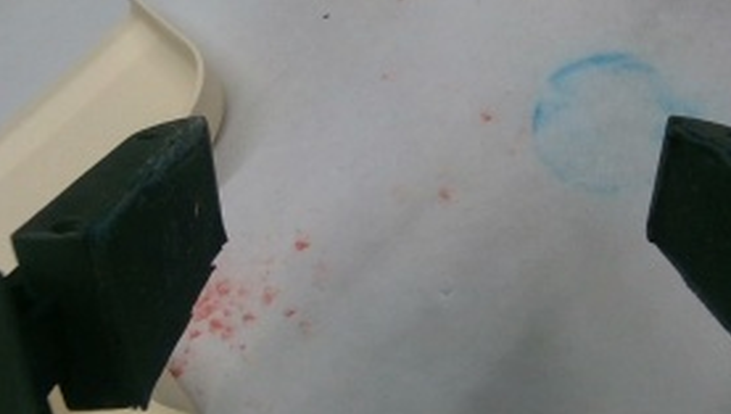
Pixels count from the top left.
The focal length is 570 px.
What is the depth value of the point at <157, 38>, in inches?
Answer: About 9.3 inches from the camera.
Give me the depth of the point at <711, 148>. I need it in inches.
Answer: Close to 3.2 inches.
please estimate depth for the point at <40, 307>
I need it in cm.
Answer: Close to 7.2 centimeters.
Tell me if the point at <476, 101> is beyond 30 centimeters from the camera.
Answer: nope
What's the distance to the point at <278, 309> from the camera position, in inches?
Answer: Approximately 6.6 inches.
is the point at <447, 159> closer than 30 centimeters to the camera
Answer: yep
